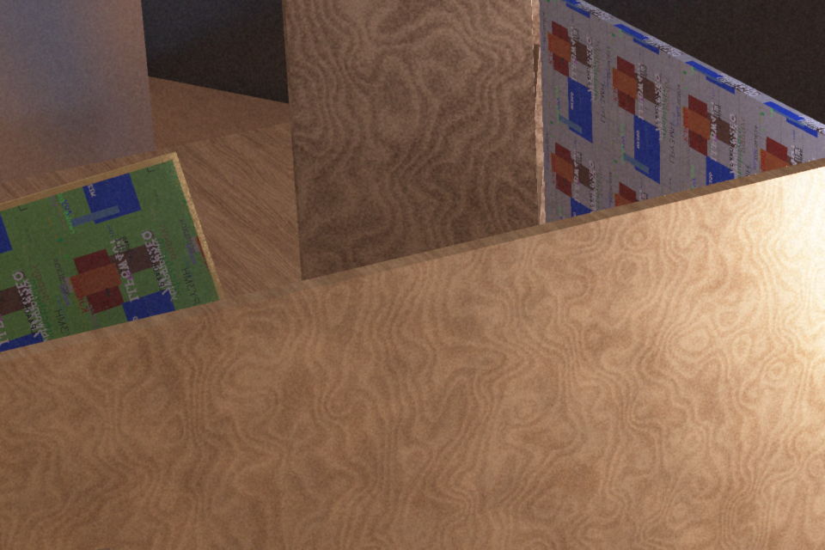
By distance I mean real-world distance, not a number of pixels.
straight-line distance point [544, 402] to point [432, 45]	0.4 m
measured distance point [88, 170] to point [41, 222]	0.6 m
camera range to point [465, 161]	2.6 m
measured depth of point [41, 222]	3.1 m
farther from lens, point [432, 45] or point [179, 212]	point [179, 212]
point [465, 161] → point [179, 212] length	0.7 m
